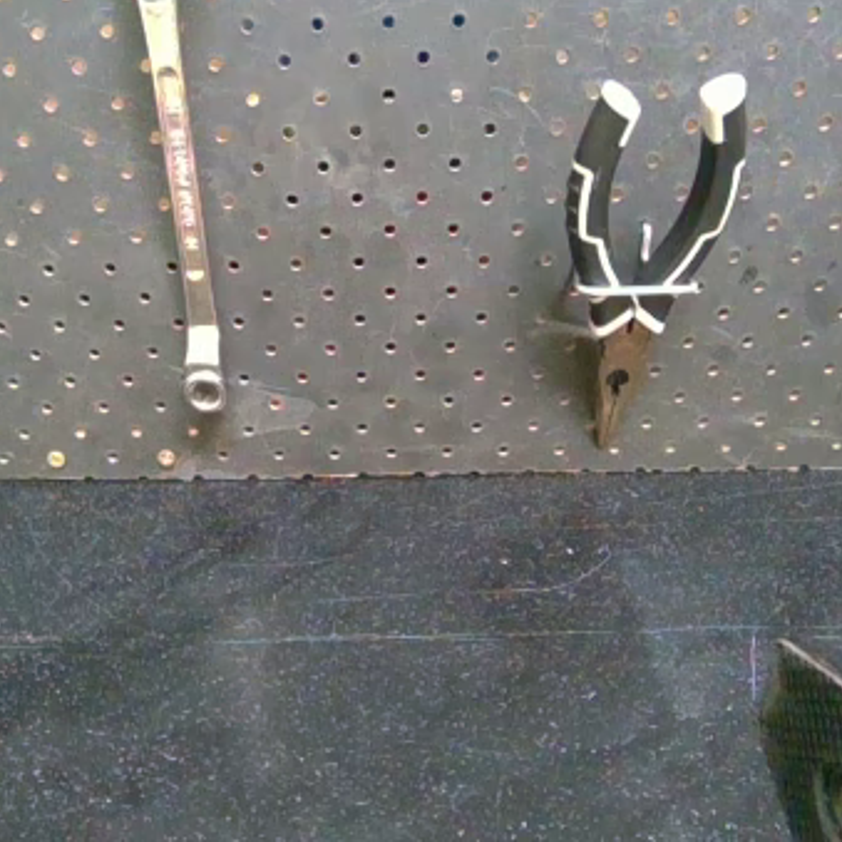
Q: Tell me whether the chrome wrench at (162, 68) is left or right of the end effector.
A: left
Q: what's the side-to-side gap from the fingers to the dark-handled pliers at (632, 284)
Use millimetres.
A: 90 right
Q: What is the distance between the camera and the chrome wrench at (162, 68) in millimetres?
A: 278
Q: Given the gripper's current pointing direction, how far ahead of the fingertips is the dark-handled pliers at (632, 284) in millimetres?
A: 226
